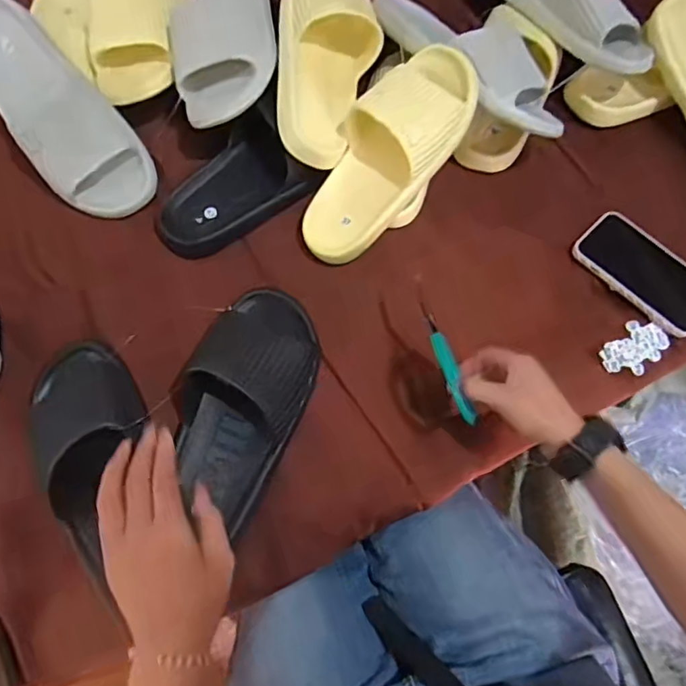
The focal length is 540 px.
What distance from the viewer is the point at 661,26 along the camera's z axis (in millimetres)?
628

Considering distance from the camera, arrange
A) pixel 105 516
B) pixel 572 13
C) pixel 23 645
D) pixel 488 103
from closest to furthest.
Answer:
pixel 105 516, pixel 23 645, pixel 488 103, pixel 572 13

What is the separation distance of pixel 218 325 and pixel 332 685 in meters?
0.334

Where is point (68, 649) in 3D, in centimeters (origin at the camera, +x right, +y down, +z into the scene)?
(-24.1, 26.8, 46.4)

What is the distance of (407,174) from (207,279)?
0.809 feet

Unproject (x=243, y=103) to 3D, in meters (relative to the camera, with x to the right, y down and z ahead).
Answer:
(-0.104, -0.249, 0.560)

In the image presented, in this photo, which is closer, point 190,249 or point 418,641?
point 418,641

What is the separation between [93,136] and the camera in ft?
1.836

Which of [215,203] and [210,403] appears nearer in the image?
[210,403]

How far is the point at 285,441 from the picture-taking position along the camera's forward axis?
511mm

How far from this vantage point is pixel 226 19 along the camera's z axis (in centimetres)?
57.5

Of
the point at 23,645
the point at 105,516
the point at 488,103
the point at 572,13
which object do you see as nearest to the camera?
the point at 105,516

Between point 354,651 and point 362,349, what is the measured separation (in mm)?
283

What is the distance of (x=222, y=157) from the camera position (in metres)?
0.612

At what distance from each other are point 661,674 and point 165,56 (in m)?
1.008

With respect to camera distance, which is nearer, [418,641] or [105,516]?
[105,516]

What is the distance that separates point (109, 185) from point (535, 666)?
2.028 feet

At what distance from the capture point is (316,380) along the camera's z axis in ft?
1.793

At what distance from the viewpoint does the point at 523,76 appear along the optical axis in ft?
1.956

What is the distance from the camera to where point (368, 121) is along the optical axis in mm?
536

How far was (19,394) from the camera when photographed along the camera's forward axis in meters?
0.518

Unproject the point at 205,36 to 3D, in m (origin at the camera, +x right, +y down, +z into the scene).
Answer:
(-0.146, -0.324, 0.571)

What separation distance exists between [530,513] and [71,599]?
618 millimetres
